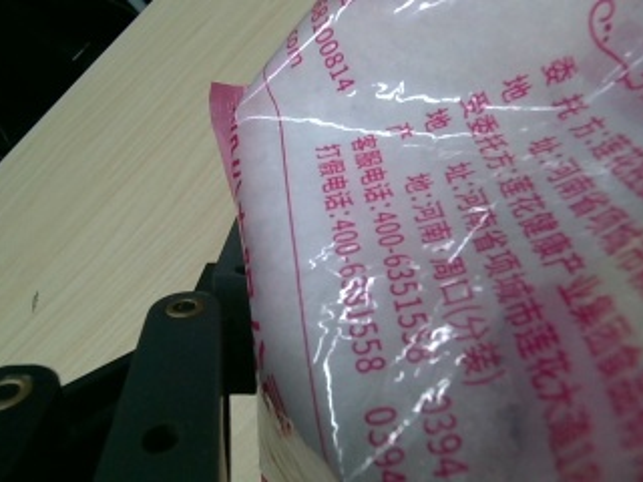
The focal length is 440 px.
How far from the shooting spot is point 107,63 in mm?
409

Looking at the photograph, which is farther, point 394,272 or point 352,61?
point 352,61

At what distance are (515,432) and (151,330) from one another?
5.7 centimetres

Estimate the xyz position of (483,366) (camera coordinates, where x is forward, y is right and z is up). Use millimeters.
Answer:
(67, 25, -19)

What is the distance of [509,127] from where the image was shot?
0.311 ft

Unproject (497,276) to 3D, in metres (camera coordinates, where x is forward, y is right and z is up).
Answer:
(0.075, 0.030, -0.006)

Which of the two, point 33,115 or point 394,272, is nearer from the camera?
point 394,272

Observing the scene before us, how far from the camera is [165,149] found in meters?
0.30

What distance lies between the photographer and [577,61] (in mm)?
94

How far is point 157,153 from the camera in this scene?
30.4 cm

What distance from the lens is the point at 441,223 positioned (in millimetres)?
84

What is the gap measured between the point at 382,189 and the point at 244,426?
0.14m

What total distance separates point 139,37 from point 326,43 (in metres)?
0.38

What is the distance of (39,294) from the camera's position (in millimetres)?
296

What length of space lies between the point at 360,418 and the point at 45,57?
64.05 inches

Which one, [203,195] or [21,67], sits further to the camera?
[21,67]

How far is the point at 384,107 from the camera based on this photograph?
0.10 metres
